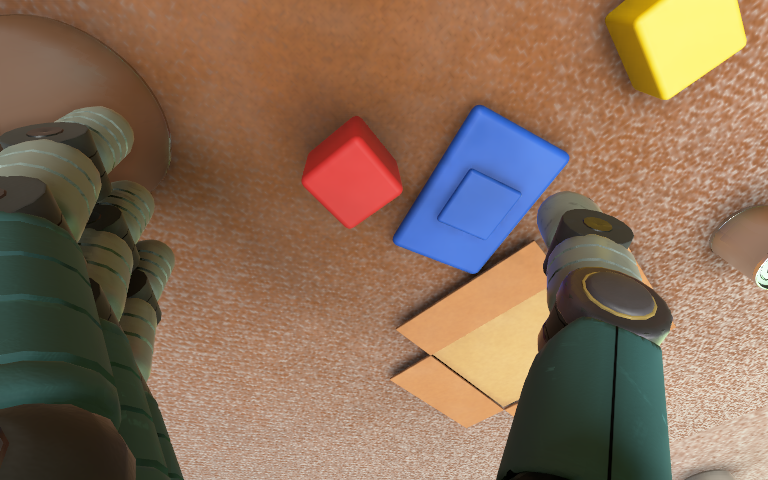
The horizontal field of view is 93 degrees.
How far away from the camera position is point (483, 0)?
0.735 feet

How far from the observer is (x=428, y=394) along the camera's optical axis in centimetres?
44.4

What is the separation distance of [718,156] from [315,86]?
32.3cm

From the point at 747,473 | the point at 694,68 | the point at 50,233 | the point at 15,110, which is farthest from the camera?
the point at 747,473

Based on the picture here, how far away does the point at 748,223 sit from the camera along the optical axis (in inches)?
12.51

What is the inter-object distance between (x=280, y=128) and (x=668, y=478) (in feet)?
0.857

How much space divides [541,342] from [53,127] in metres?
0.203

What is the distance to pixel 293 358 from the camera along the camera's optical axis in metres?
0.405

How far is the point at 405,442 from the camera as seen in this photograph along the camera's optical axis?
529 mm

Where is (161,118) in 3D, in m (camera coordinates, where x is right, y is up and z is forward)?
(-0.150, 0.082, 0.246)

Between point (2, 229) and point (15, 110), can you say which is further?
point (15, 110)

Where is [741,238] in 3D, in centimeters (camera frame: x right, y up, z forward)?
(31.1, 0.1, 31.8)

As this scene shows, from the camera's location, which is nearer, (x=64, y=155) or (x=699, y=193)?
(x=64, y=155)

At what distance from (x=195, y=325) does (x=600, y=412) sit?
37.0 centimetres

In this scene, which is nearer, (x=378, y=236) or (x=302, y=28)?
(x=302, y=28)

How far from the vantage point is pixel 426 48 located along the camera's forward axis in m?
0.237

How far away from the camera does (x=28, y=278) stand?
71 millimetres

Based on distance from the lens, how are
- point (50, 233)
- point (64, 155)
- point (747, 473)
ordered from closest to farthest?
1. point (50, 233)
2. point (64, 155)
3. point (747, 473)

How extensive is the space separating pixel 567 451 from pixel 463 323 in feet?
0.974

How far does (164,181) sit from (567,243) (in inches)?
10.89

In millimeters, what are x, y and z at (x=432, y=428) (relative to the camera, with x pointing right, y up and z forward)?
(68, -264, 512)

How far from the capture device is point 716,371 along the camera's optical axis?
1.566ft

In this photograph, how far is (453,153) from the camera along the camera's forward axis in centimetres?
26.7
